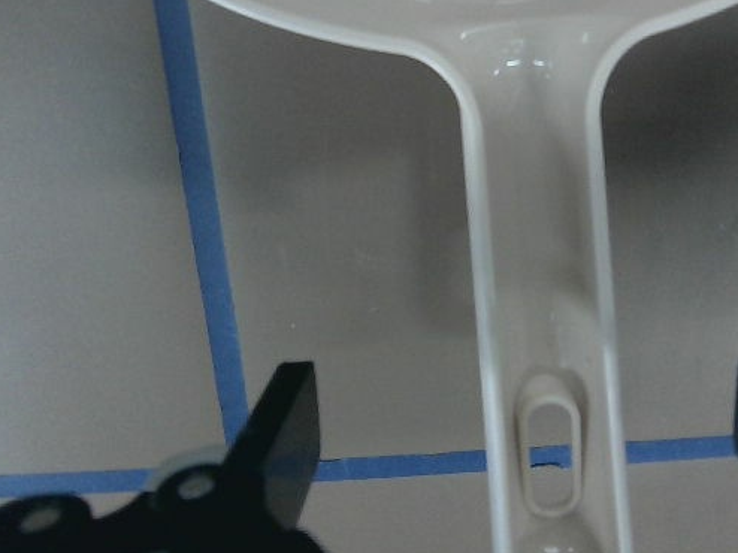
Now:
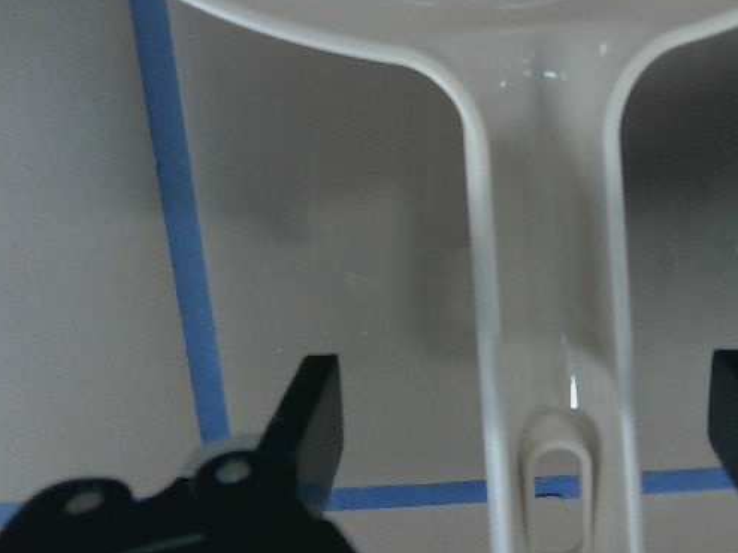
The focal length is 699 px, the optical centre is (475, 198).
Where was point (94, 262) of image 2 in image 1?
[121, 244]
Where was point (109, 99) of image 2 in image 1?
[135, 91]
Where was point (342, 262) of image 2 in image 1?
[351, 242]
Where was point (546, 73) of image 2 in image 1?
[534, 62]
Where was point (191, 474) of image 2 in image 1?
on the gripper
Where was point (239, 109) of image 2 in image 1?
[255, 100]
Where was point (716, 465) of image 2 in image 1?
[707, 436]
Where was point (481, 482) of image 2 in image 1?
[482, 450]
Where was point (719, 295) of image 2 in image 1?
[705, 271]
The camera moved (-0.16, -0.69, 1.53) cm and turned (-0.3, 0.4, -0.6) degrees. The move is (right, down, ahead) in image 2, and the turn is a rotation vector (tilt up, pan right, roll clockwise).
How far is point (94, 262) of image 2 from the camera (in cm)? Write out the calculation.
Same point in image 1: (121, 244)
Lens distortion: small
With the camera's turn undone = (121, 244) rotated by (0.3, -0.4, 0.6) degrees = (115, 237)
Disparity in y = 237 − 262 = -25 px
Pixels from centre = 237 − 198 = 39 px
Depth = (focal length × move down − pixels from centre × move ahead) ÷ disparity = (699 × (-0.69) − 39 × 1.53) ÷ (-25) = (-482.31 − 59.67) ÷ (-25) = -541.98 ÷ (-25) = 21.7 cm
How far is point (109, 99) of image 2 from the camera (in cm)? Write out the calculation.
Same point in image 1: (135, 91)
Lens distortion: small
With the camera's turn undone = (135, 91) rotated by (0.3, -0.4, 0.6) degrees = (130, 83)
Disparity in x = 130 − 109 = 21 px
Pixels from centre = 130 − 475 = -345 px
Depth = (focal length × move right − pixels from centre × move ahead) ÷ disparity = (699 × (-0.16) − (-345) × 1.53) ÷ 21 = (-111.84 − (-527.85)) ÷ 21 = 416.01 ÷ 21 = 19.8 cm
